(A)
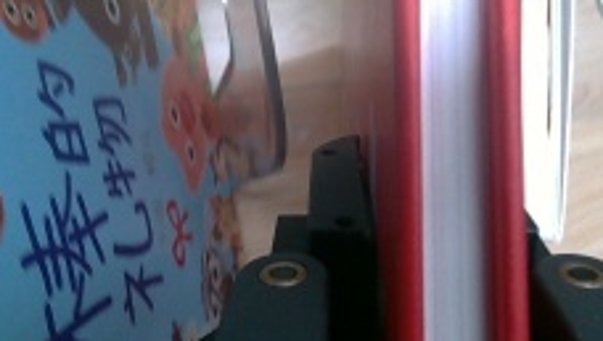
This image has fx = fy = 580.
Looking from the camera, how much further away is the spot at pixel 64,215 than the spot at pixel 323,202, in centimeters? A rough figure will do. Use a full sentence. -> Depth-wise, the spot at pixel 64,215 exceeds the spot at pixel 323,202 by 4 centimeters.
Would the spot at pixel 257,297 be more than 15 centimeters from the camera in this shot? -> no
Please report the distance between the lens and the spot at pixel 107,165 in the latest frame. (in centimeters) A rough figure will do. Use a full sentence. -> The camera's distance to the spot at pixel 107,165 in the latest frame comes out to 16 centimeters.
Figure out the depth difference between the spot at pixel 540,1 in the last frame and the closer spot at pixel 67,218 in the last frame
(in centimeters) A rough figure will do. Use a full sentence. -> Along the depth axis, the spot at pixel 540,1 in the last frame lies beyond the spot at pixel 67,218 in the last frame by 5 centimeters.
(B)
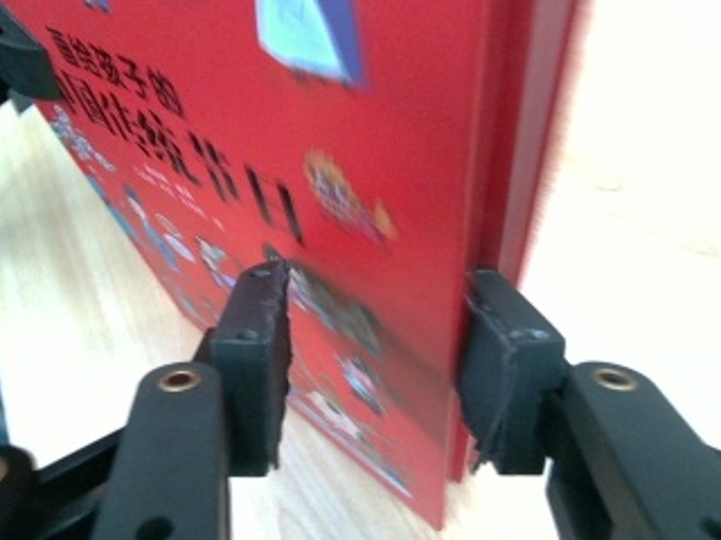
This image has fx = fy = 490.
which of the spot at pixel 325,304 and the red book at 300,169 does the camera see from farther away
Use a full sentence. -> Of the spot at pixel 325,304 and the red book at 300,169, the more remote from the camera is the spot at pixel 325,304.
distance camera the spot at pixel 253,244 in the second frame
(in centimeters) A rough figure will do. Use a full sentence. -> From where the picture was taken, the spot at pixel 253,244 in the second frame is about 13 centimeters away.
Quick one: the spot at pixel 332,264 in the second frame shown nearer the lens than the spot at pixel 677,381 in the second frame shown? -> yes
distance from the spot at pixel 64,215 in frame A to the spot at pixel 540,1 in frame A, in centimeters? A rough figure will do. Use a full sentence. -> Measured in 3D, the distance from the spot at pixel 64,215 in frame A to the spot at pixel 540,1 in frame A is 16 centimeters.
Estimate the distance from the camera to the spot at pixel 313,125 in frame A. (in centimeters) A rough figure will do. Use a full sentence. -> The depth of the spot at pixel 313,125 in frame A is 30 centimeters.
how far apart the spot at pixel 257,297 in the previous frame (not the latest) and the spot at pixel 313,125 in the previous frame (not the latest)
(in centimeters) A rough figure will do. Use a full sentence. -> The real-world distance between the spot at pixel 257,297 in the previous frame (not the latest) and the spot at pixel 313,125 in the previous frame (not the latest) is approximately 24 centimeters.
